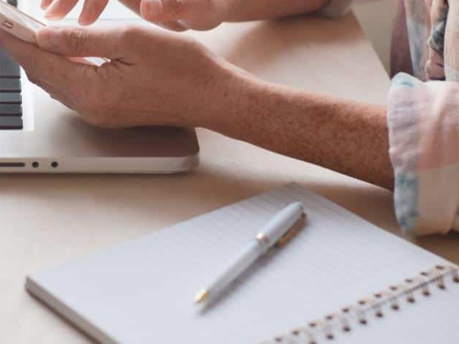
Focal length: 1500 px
The estimated distance from the smartphone at (5, 15) to the pen at (257, 248) is 0.28 m.
distance from pixel (30, 112) to pixel (173, 117) is roughly 0.12 m
Measured point to point, pixel (121, 270) and pixel (167, 123) are 0.19 m apart.
The camera depth at the smartphone at (5, 15) is 1.19 m.
Behind pixel (121, 270), at a greater camera distance, sits pixel (30, 112), by 0.18 m.
